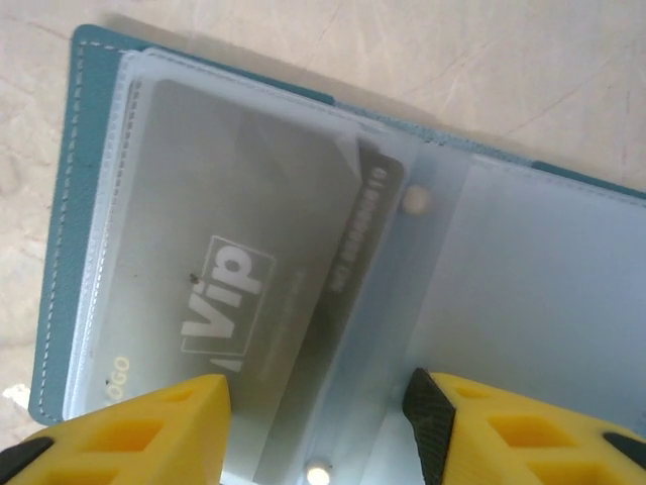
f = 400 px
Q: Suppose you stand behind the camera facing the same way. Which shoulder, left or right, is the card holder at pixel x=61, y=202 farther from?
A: right
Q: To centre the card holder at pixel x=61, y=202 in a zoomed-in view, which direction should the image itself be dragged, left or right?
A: right
